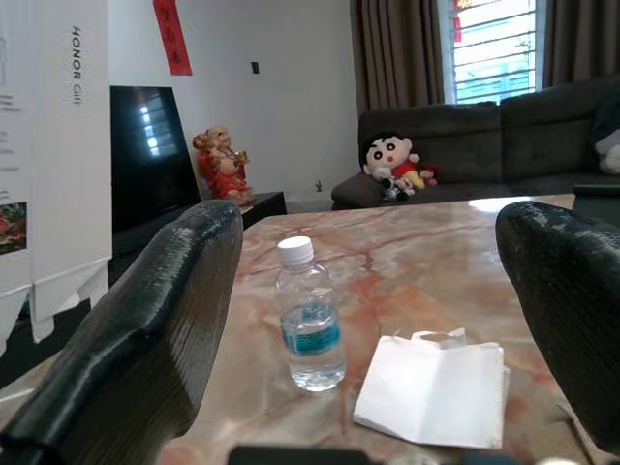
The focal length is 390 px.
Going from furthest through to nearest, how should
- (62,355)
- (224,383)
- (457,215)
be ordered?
(457,215) → (224,383) → (62,355)

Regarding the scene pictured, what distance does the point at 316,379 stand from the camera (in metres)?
0.330

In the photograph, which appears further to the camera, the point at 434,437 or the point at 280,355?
the point at 280,355

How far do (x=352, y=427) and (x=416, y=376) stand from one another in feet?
0.207

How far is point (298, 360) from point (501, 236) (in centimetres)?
25.8

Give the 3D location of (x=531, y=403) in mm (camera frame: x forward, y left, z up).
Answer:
(283, -161, -129)

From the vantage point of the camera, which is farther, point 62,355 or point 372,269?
point 372,269

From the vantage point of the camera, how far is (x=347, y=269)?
0.576 metres

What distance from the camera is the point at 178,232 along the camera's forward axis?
7.3 cm

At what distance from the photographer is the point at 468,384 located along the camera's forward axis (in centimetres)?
28.4

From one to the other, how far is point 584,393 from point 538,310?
1.8 centimetres

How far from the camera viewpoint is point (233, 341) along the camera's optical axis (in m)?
0.438

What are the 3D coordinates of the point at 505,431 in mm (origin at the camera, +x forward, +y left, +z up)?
(264, -133, -139)

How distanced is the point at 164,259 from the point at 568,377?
7.8cm

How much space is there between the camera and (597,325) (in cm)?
6.4

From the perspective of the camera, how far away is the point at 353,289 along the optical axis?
51.2 cm

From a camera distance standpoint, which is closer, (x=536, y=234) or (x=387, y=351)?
(x=536, y=234)

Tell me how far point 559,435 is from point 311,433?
0.537 feet

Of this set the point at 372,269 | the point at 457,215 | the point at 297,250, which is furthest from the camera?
the point at 457,215

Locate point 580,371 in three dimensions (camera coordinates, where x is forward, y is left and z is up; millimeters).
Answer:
(71, -49, -27)

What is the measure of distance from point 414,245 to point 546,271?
1.847ft

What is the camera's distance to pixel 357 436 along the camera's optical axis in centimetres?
28.3

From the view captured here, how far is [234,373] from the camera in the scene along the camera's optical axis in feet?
1.248
